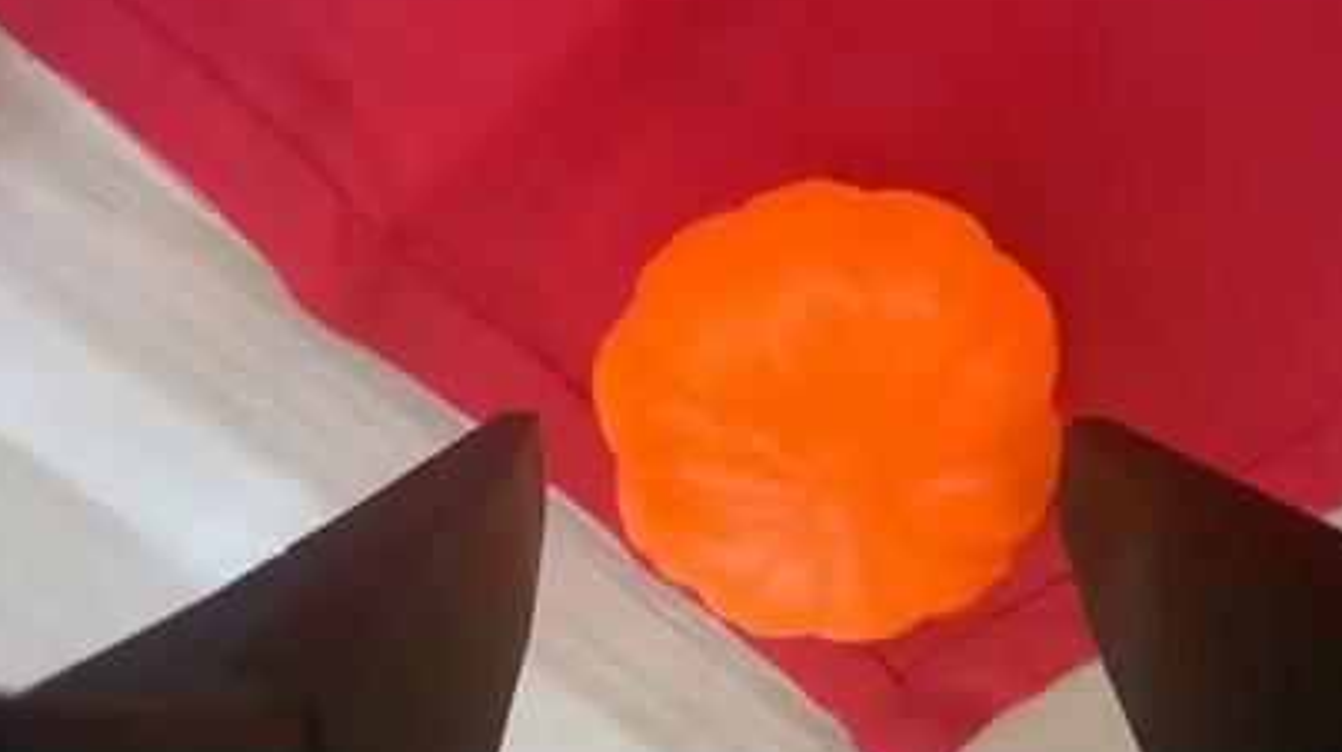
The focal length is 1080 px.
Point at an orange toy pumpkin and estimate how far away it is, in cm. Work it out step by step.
Location: (827, 364)
Edges: (825, 184), (825, 637)
Size in pixels = 637 − 184 = 453 px
Physical size ≈ 4.9 cm
Distance from the camera = focal length × physical size ÷ size in pixels = 1080 × 4.9 ÷ 453 = 11.7 cm
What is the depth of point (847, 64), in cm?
12.8
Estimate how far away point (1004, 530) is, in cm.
11.2
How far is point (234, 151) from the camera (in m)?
0.135
